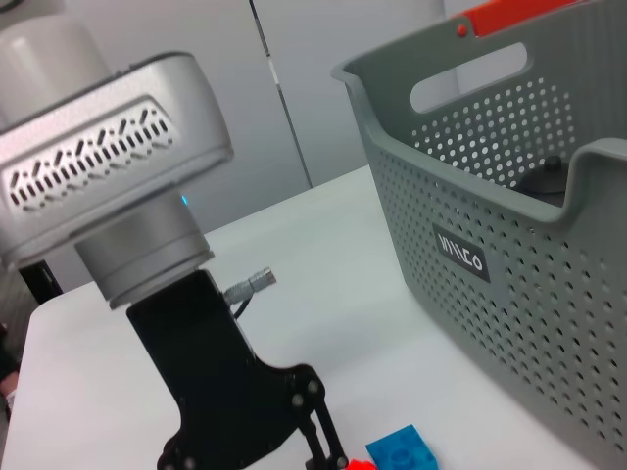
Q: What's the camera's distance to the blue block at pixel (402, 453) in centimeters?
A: 33.9cm.
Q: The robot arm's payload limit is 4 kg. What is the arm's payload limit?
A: The arm's payload limit is 4 kg.
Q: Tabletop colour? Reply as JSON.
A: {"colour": "white"}
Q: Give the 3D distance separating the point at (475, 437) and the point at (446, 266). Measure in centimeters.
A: 10.0cm.
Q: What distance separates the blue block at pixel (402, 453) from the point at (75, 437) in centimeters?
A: 26.3cm.
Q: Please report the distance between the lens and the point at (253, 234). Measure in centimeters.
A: 68.3cm.
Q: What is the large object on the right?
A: A grey plastic basket
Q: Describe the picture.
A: A robot arm with a black gripper reaches down to a white table holding a small blue block, something red and a grey perforated basket.
